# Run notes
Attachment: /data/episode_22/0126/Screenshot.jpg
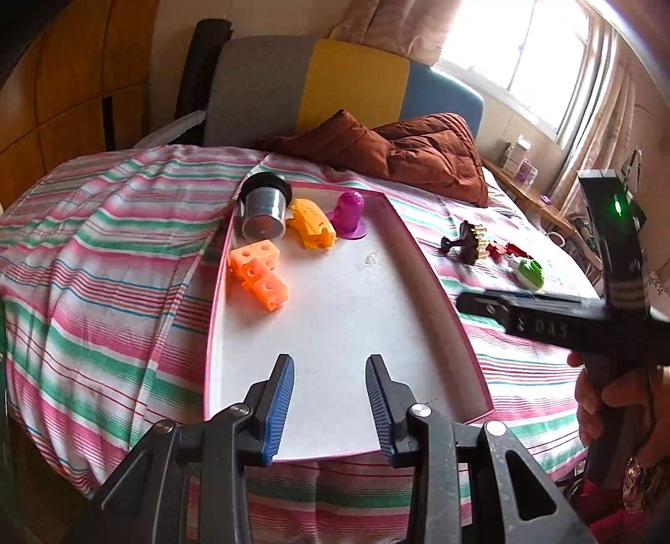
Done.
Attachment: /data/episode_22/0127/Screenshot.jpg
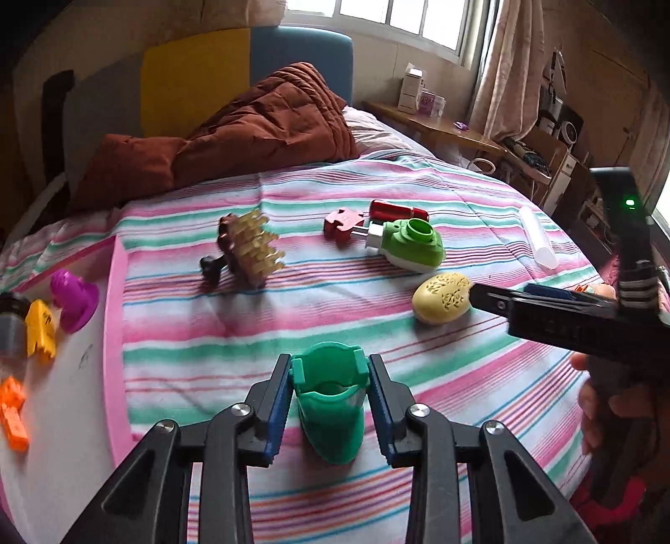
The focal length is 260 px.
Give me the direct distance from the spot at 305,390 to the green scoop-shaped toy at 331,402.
The actual distance between the spot at 305,390 and the green scoop-shaped toy at 331,402 is close to 1.3 cm.
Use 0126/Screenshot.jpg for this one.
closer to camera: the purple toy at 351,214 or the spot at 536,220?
Between the purple toy at 351,214 and the spot at 536,220, the lens is nearest to the purple toy at 351,214.
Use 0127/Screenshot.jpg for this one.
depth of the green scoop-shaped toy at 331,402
The green scoop-shaped toy at 331,402 appears at a camera distance of 9.7 cm.
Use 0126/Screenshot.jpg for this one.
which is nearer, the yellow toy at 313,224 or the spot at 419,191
In the depth comparison of the yellow toy at 313,224 and the spot at 419,191, the closer one is the yellow toy at 313,224.
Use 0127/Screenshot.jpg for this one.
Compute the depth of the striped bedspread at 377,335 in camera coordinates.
The depth of the striped bedspread at 377,335 is 19.2 cm.
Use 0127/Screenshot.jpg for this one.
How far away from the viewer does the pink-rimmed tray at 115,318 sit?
The range from the camera to the pink-rimmed tray at 115,318 is 14.5 cm.
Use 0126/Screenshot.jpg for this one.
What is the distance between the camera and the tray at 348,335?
The z-distance from the camera to the tray at 348,335 is 20.3 cm.
